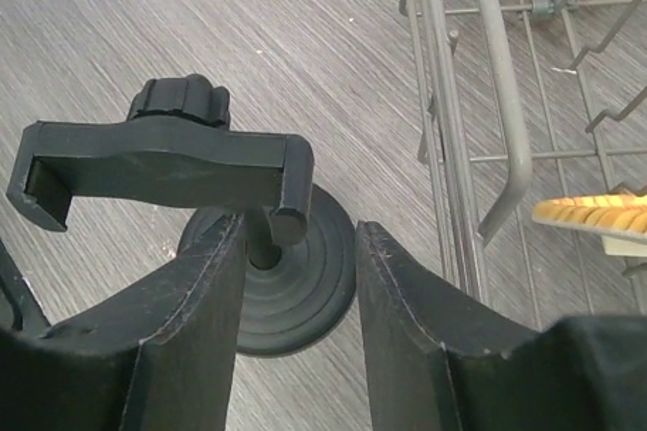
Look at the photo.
finger-to-rack at <551, 98> gap: 283 mm
